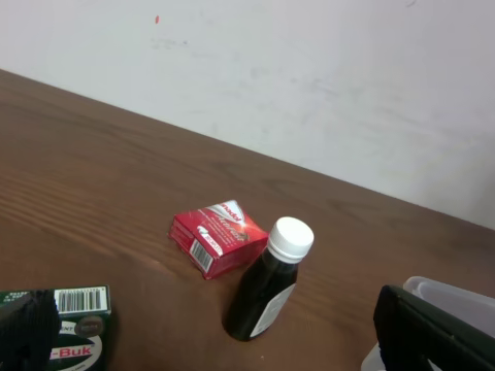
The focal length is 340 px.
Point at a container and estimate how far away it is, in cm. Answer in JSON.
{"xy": [481, 303], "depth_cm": 25.5}
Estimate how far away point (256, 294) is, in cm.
26.1
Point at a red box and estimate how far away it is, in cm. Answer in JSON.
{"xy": [219, 239], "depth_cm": 33.1}
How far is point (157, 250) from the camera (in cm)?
34.9
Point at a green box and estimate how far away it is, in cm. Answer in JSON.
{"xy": [72, 315], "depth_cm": 19.9}
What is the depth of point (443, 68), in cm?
51.3
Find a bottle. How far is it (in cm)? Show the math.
Pixel: (269, 278)
Opposite edges: (249, 268), (291, 293)
Apparent size = sqrt((291 - 249)^2 + (293 - 268)^2) = 49 px
True size: about 3.9 cm
Distance = focal length * true size / apparent size = 340 * 3.9 / 49 = 27.1 cm
